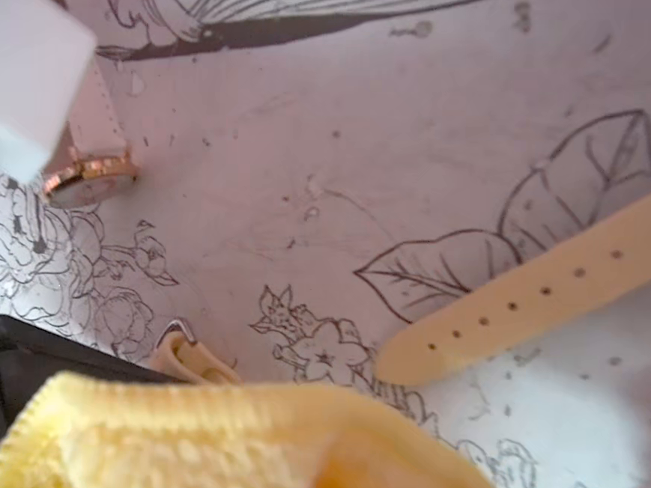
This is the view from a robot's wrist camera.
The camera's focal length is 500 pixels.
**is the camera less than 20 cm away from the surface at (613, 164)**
Yes.

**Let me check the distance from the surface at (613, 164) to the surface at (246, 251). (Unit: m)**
Around 0.090 m.

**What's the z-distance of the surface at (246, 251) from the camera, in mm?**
Around 161 mm.

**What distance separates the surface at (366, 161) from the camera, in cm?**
Around 14.7 cm.

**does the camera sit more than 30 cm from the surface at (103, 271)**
No.

